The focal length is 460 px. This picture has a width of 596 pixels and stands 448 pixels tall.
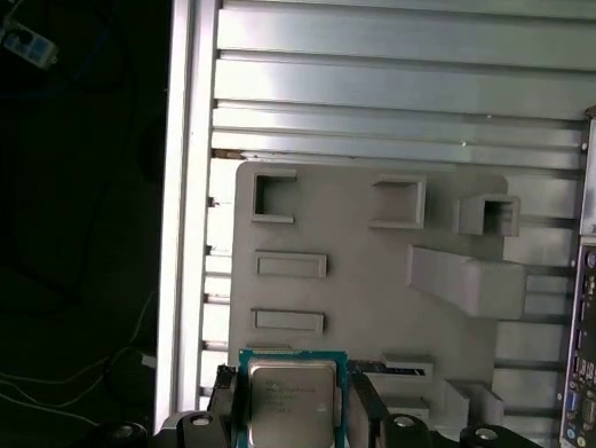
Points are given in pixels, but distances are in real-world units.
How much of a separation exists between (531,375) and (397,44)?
0.293 m

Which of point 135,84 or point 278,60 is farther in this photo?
point 135,84

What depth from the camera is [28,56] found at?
1.169 meters

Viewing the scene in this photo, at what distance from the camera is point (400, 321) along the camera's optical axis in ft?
1.211

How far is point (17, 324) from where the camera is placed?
1182 millimetres

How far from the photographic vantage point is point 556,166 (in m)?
0.378

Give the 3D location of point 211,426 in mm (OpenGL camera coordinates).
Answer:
(-21, -49, -105)

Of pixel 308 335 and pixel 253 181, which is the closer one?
pixel 253 181

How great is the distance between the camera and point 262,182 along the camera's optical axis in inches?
13.93

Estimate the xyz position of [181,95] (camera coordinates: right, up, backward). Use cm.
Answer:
(-9.5, 10.4, -36.7)

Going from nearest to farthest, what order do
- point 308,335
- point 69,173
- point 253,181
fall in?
point 253,181
point 308,335
point 69,173

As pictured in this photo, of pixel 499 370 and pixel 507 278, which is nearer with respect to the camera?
pixel 507 278

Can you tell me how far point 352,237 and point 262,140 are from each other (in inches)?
4.23

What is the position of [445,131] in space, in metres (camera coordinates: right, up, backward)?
(0.119, 0.074, -0.376)

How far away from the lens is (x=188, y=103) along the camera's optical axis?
371mm

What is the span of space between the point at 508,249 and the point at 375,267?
11.1 cm

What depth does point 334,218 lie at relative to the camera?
36.6 centimetres

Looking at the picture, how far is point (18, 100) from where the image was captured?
1167 millimetres

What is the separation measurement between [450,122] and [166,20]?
1.039 metres

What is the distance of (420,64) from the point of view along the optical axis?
37.4 centimetres

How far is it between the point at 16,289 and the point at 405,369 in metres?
1.189

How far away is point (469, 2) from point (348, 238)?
211 millimetres

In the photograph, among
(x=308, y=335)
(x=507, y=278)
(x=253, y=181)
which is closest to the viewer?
(x=507, y=278)
